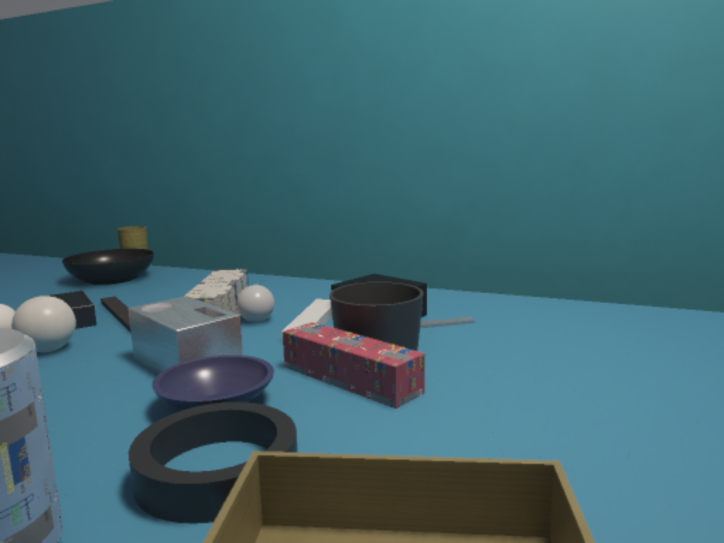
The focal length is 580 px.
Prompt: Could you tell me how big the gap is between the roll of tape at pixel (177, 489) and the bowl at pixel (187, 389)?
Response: 4 mm.

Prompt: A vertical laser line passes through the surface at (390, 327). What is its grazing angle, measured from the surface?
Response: 5 deg.

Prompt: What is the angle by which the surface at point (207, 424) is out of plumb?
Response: 0 deg.

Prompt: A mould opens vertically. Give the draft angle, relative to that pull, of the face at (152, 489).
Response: 0 deg.

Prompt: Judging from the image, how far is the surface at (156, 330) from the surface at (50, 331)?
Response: 132 mm.

